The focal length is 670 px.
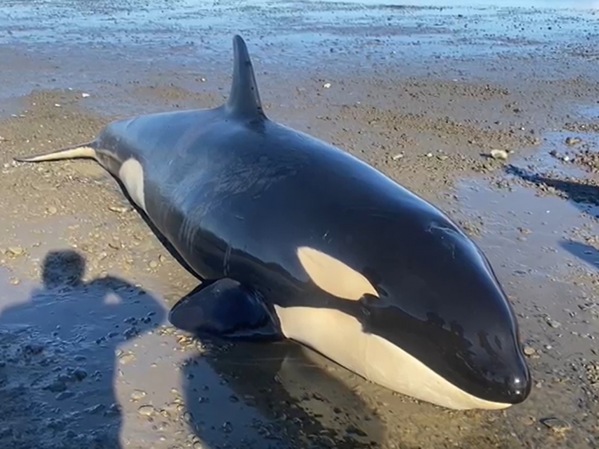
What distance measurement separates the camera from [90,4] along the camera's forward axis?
26379mm

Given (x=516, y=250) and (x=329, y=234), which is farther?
(x=516, y=250)

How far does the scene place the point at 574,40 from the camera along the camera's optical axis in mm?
22255

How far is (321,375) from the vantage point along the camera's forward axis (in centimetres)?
464

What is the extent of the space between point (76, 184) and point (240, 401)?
4432mm

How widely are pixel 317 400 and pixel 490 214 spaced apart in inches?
151

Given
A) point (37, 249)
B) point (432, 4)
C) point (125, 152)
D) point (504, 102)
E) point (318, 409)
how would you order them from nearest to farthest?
point (318, 409) → point (37, 249) → point (125, 152) → point (504, 102) → point (432, 4)

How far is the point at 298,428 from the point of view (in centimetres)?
412

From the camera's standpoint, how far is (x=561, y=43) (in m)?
21.7

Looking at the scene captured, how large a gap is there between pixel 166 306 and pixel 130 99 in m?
7.86

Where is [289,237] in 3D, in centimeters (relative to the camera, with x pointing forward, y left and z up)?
(476, 7, -9)

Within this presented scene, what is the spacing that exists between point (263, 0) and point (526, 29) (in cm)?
1230

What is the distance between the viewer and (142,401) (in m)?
4.24

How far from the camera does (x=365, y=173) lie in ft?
16.6

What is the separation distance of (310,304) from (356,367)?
1.71 feet

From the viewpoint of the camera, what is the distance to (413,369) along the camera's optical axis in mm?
4012

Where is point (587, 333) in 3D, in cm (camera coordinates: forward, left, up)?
(525, -223, -84)

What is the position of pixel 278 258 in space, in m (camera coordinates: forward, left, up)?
(4.78, 0.15, -0.24)

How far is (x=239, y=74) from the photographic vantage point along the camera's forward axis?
6537 mm

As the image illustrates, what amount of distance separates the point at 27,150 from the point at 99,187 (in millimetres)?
1967

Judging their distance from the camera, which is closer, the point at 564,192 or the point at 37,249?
the point at 37,249

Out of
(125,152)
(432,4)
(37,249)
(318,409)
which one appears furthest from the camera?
(432,4)
